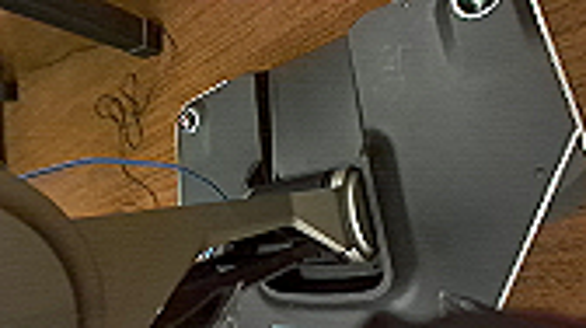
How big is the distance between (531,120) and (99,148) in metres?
1.296

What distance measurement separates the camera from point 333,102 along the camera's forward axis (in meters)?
0.535

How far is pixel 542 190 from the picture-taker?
1.109ft

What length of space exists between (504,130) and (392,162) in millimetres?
131

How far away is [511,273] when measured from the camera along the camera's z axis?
0.344 meters

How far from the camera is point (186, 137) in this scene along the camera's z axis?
2.214 ft

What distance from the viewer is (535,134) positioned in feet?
1.150

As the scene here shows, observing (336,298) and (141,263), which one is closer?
(141,263)

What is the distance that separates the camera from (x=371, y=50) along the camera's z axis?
1.545 feet

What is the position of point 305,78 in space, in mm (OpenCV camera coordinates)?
(24, -158, 584)

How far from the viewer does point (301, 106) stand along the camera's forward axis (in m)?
0.574

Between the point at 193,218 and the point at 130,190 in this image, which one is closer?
the point at 193,218

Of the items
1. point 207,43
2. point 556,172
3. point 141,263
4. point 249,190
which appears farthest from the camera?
point 207,43

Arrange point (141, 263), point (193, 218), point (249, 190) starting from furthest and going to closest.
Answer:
1. point (249, 190)
2. point (193, 218)
3. point (141, 263)

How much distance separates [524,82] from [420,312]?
29.8cm

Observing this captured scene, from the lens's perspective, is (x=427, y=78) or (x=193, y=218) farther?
(x=427, y=78)

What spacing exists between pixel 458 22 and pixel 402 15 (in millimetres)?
78

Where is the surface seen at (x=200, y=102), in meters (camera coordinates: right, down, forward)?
(-0.193, -0.128, 0.663)

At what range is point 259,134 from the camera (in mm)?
570

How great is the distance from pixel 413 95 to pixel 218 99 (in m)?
0.382

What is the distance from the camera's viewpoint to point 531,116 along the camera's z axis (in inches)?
13.98

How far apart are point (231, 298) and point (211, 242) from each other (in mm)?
44

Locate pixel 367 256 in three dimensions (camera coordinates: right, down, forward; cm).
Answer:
(9.0, 11.1, 37.6)
